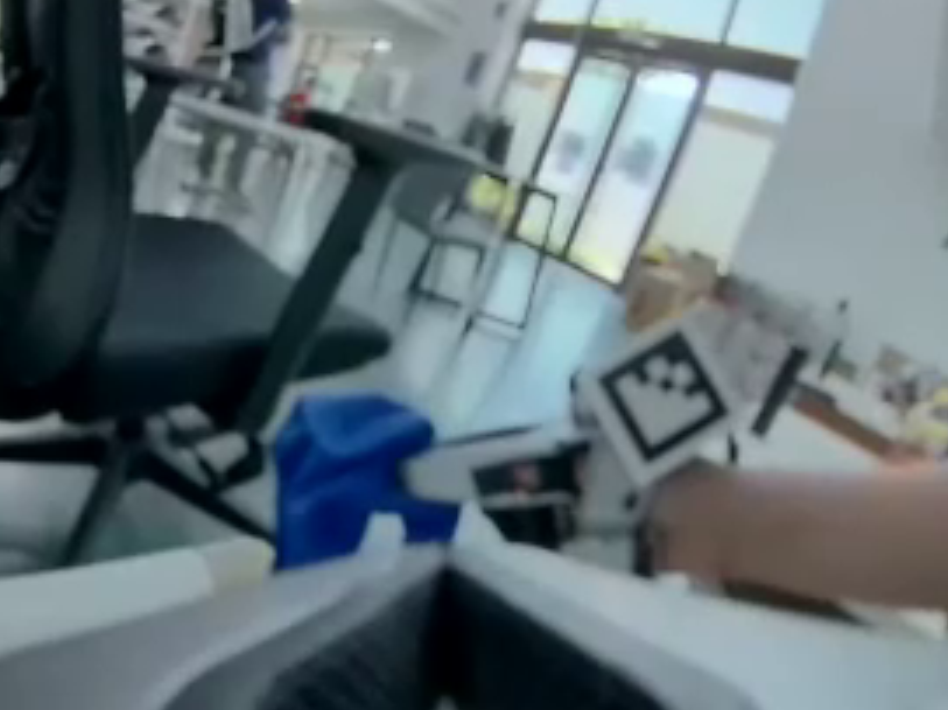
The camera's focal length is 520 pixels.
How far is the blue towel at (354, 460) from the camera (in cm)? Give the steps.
Actual span ≈ 8.1 cm
Opposite edges: (343, 397), (367, 528)
Span in pixels = √((367 − 343)² + (528 − 397)²) = 133 px
Depth = focal length × actual span / span in pixels = 520 × 8.1 / 133 = 31.7 cm
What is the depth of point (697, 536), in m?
0.248
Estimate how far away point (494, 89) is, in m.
5.558
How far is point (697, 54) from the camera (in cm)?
431.4
